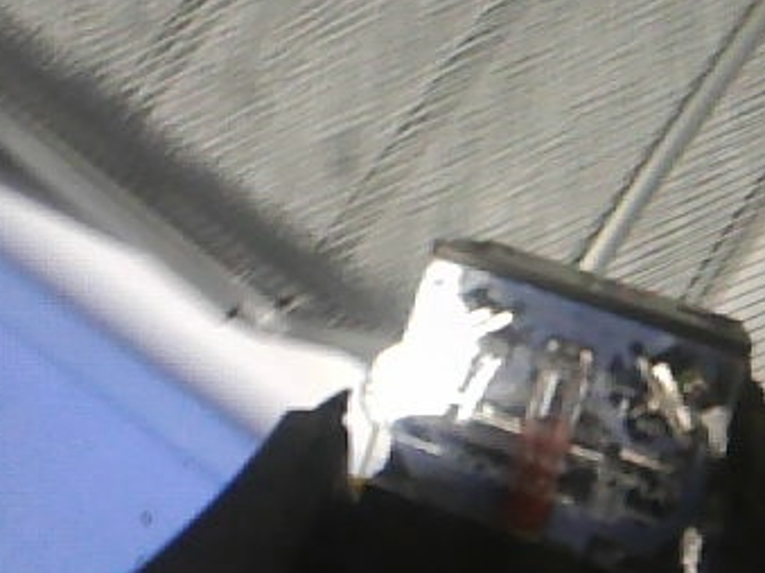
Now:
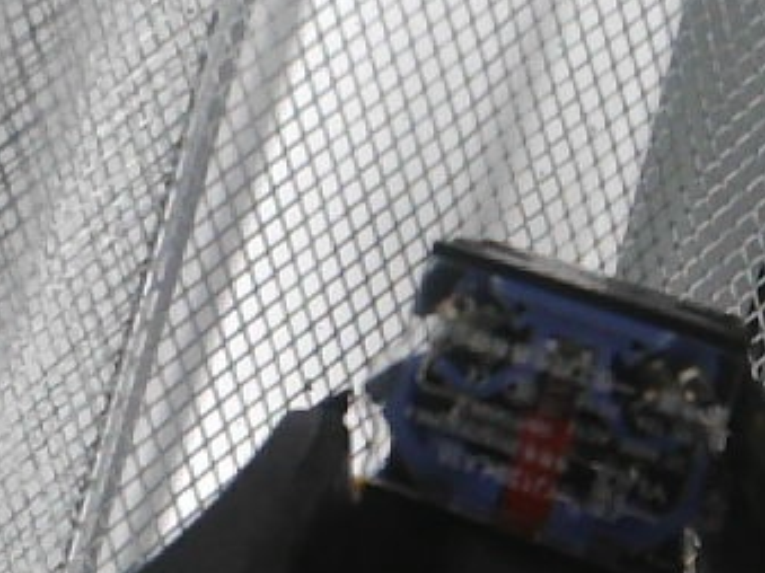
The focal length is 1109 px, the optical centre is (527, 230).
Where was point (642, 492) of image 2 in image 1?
moved
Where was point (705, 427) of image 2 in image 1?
moved
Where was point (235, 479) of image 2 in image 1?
on the gripper
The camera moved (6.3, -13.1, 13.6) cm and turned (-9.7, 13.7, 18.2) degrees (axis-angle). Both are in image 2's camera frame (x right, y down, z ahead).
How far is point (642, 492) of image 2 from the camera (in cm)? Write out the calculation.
Same point in image 1: it moved, so can't triangulate
Depth ≈ 10.4 cm
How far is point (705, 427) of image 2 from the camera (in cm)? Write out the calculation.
Same point in image 1: it moved, so can't triangulate
Depth ≈ 10.4 cm
